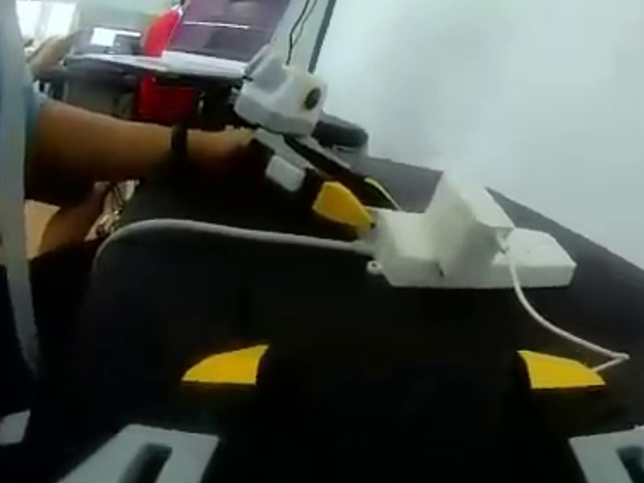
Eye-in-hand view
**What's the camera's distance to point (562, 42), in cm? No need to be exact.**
Close to 57 cm.

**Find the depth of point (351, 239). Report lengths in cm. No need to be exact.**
About 31 cm from the camera.

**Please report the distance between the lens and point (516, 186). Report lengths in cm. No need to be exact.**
72 cm.

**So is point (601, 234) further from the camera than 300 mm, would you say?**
Yes

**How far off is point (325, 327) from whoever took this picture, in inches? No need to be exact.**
Depth: 8 in.

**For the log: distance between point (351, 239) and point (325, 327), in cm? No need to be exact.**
13 cm or so.

